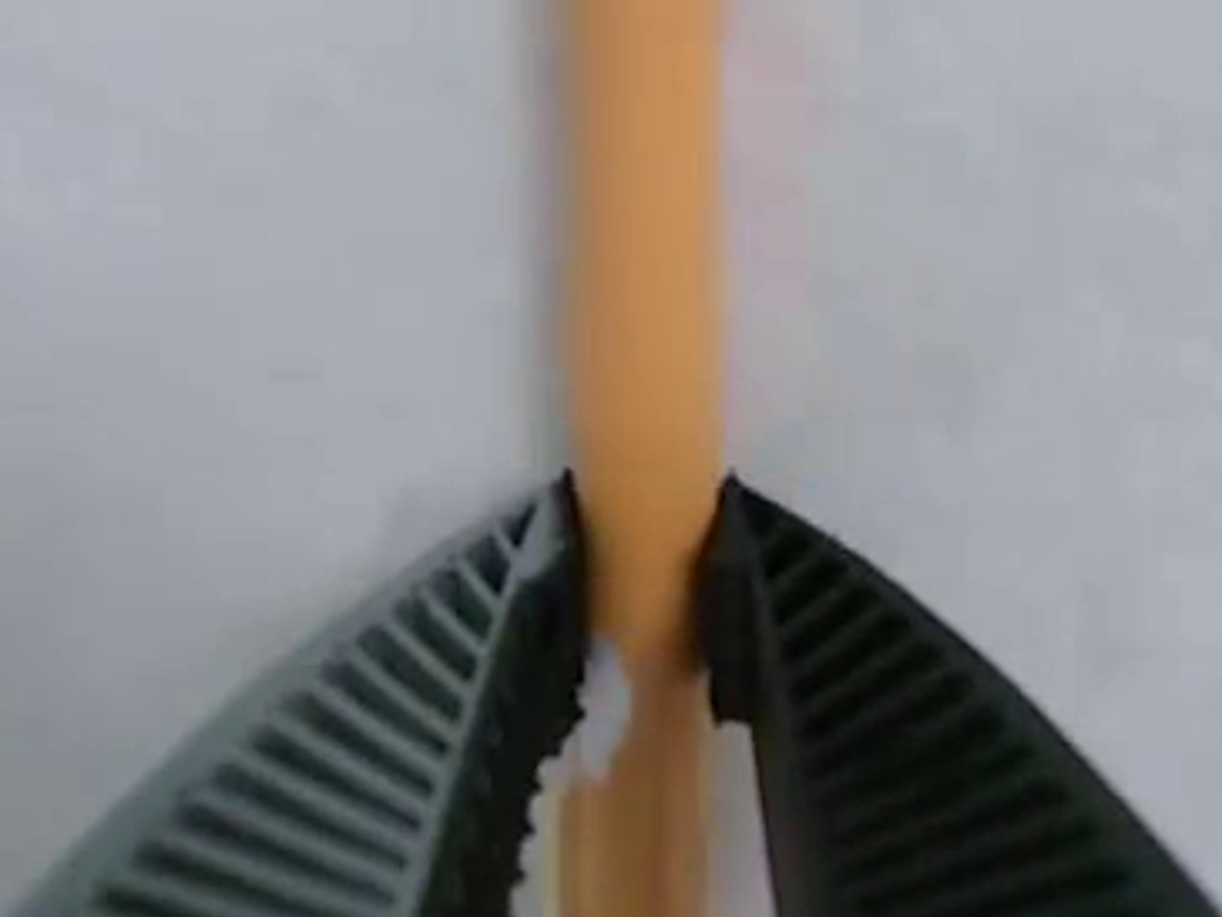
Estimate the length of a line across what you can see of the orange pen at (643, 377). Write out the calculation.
Physical size ≈ 1.3 cm
Endpoints: (570, 377), (721, 378)
Apparent size = √((721 - 570)² + (378 - 377)²) = 151 px
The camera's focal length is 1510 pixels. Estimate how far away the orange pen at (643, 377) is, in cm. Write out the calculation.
Distance from the camera = focal length × physical size / apparent size = 1510 × 1.3 / 151 = 13.0 cm
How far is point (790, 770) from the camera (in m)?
0.10
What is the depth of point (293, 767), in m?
0.10
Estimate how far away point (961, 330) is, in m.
0.14
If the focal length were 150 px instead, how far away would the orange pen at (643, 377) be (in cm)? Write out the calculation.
Distance from the camera = focal length × physical size / apparent size = 150 × 1.3 / 151 = 1.3 cm
